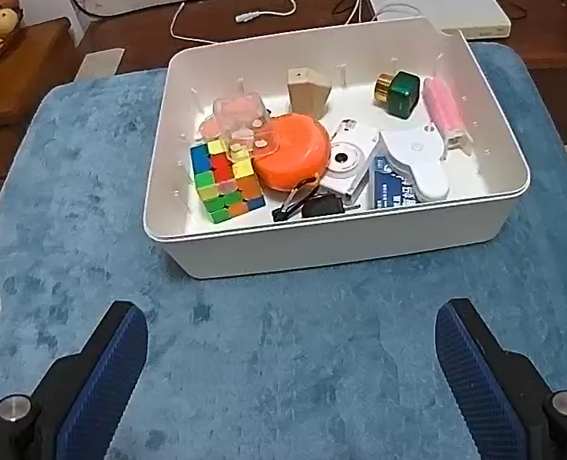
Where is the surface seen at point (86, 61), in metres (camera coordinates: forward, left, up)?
(1.196, 0.545, 0.451)

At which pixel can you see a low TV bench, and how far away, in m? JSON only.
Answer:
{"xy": [560, 26], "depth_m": 1.019}

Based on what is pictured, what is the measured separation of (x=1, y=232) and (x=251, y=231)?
13.34 inches

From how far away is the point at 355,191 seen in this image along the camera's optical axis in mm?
449

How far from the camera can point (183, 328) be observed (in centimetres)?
41.3

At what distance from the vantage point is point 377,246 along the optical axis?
1.301 ft

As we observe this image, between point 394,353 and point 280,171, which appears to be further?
point 280,171

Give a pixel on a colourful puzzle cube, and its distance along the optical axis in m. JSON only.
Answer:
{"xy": [224, 180], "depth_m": 0.426}

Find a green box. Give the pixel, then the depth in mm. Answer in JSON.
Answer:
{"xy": [399, 93], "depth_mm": 481}

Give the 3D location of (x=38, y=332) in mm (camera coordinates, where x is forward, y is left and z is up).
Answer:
(427, 240, -106)

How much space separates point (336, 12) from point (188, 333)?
988 millimetres

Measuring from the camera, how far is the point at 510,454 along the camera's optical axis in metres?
0.071

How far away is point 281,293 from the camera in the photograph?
1.373 feet

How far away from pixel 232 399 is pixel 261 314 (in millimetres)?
78

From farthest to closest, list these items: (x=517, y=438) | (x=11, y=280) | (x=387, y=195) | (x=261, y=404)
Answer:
(x=11, y=280), (x=387, y=195), (x=261, y=404), (x=517, y=438)

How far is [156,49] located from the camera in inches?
45.76

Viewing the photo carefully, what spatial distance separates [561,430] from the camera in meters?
0.068

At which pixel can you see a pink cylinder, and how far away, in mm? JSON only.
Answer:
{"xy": [442, 104], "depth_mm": 478}

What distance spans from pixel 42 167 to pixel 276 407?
40.8cm

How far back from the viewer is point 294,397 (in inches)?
14.49

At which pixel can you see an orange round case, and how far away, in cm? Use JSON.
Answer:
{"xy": [293, 153], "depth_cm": 43.3}

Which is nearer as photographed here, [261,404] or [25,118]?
[261,404]

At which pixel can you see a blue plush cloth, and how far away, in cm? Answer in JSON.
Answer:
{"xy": [287, 410], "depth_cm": 36.3}
